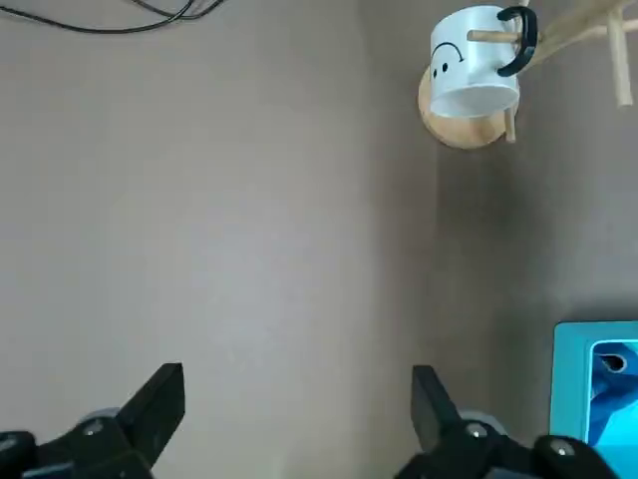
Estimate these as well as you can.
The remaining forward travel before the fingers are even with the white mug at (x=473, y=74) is 25.3 centimetres.
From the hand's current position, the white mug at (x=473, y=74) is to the right.
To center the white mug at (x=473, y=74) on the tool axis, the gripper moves 15.5 centimetres to the right and 18.9 centimetres up.
